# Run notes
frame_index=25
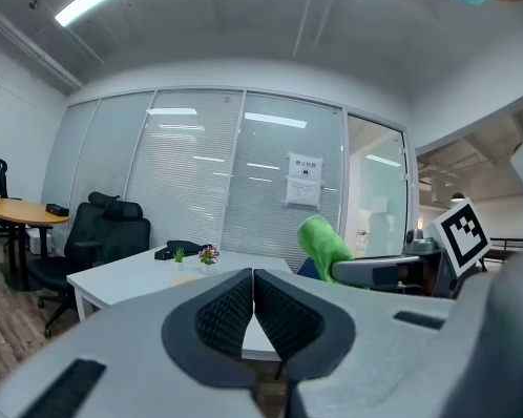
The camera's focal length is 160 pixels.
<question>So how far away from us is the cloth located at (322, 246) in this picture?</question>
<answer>0.6 feet.</answer>
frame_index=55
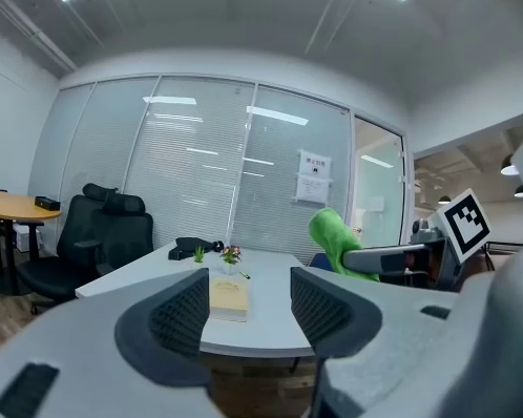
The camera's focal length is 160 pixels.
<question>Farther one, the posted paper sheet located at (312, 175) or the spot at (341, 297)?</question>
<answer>The posted paper sheet located at (312, 175).</answer>
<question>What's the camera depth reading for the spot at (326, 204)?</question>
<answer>4.8 feet.</answer>
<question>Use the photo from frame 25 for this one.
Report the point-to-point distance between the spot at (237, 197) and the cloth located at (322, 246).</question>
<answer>4.0 feet.</answer>
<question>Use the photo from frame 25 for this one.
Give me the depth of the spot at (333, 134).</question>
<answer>4.7 feet.</answer>
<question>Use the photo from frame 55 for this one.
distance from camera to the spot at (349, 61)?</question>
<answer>4.9 feet.</answer>
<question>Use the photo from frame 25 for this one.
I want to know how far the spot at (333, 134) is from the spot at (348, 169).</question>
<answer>1.3 feet.</answer>
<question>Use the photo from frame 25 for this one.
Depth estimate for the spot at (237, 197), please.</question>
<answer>4.5 feet.</answer>
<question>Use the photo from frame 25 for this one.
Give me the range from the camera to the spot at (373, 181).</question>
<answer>5.1 feet.</answer>
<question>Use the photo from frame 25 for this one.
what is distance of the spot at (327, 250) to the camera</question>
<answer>0.6 feet.</answer>
